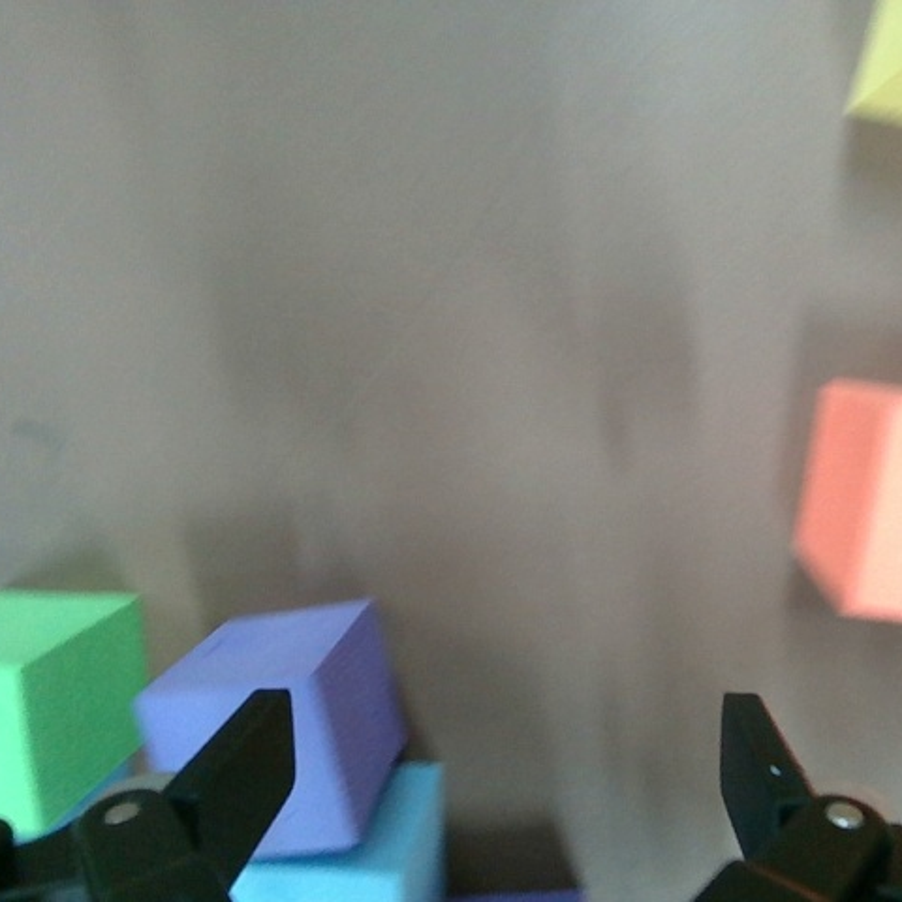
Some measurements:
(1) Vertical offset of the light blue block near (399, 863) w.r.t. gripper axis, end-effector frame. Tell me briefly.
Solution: Just 8 centimetres down.
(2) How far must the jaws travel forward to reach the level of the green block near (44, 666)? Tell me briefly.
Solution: 7 centimetres forward.
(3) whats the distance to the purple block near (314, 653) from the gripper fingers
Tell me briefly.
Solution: About 10 centimetres.
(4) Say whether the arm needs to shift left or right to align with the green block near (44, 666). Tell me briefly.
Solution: Should be left.
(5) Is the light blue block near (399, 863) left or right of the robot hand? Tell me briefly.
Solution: Left, that's it.
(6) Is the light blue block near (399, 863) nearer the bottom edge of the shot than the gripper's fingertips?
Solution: Yes.
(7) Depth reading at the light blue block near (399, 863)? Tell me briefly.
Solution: I'd estimate 24 centimetres.
